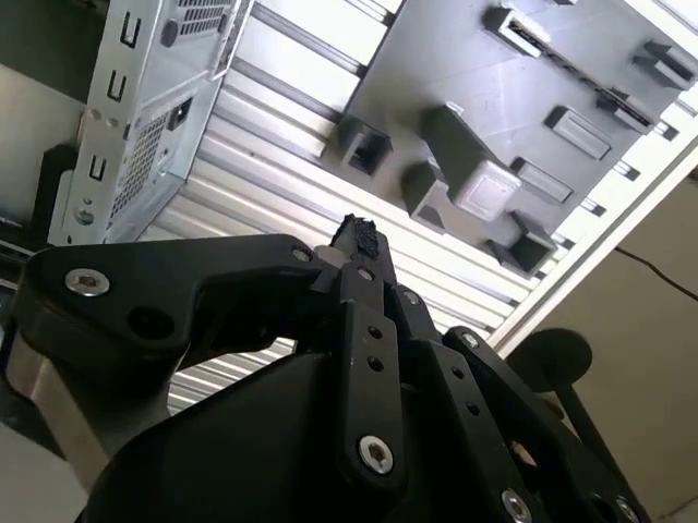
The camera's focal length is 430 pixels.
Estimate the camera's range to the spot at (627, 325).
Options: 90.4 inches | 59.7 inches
59.7 inches
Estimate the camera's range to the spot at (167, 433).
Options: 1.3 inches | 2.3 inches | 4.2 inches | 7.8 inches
2.3 inches
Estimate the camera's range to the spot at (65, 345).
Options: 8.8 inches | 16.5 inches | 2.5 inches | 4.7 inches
2.5 inches
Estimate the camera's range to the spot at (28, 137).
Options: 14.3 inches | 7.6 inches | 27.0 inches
7.6 inches
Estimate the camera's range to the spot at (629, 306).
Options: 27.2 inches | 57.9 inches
57.9 inches
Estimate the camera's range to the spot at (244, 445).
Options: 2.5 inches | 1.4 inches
2.5 inches
